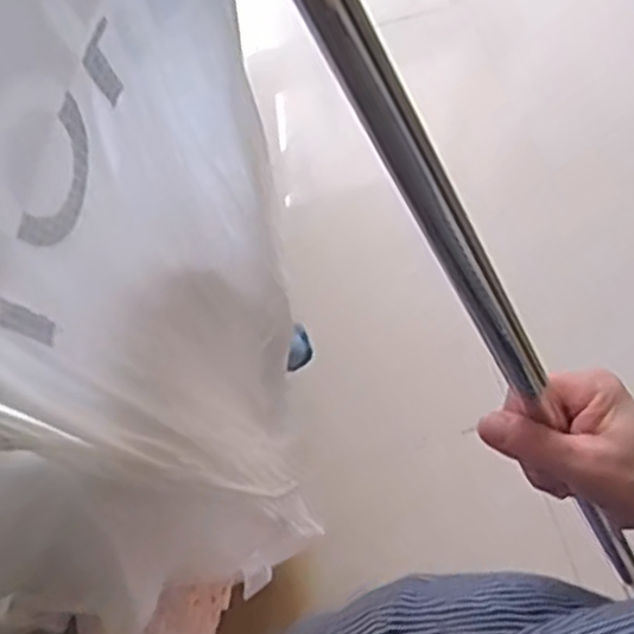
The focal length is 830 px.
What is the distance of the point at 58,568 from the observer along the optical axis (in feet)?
1.67

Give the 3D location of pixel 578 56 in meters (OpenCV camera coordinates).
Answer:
(0.610, -0.605, 1.921)

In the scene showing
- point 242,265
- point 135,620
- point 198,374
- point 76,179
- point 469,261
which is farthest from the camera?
point 242,265

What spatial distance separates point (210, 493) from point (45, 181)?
269mm

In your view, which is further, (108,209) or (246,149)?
(246,149)

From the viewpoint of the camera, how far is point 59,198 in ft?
1.48

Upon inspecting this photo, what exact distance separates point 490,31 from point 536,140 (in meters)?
0.29

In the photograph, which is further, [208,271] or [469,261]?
[208,271]

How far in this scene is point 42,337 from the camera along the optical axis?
17.55 inches

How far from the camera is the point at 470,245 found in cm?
33.2

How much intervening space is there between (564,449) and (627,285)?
5.902 ft

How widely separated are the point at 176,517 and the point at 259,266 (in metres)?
0.27

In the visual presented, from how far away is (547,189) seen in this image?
6.957ft

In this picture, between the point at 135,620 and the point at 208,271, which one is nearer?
the point at 135,620

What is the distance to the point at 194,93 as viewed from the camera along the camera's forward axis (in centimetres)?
58.1

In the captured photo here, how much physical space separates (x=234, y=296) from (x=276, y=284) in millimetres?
96

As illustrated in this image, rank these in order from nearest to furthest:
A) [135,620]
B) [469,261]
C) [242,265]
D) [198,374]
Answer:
1. [469,261]
2. [135,620]
3. [198,374]
4. [242,265]

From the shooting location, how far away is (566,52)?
1932 millimetres

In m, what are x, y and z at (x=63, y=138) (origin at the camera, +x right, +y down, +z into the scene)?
(-0.134, -0.094, 0.447)

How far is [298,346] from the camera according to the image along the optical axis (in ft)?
3.20

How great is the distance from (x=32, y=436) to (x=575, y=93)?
180.6 centimetres

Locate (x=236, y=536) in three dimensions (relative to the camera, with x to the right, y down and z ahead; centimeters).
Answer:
(-6.3, 17.4, 65.6)

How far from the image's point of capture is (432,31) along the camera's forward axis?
6.731ft
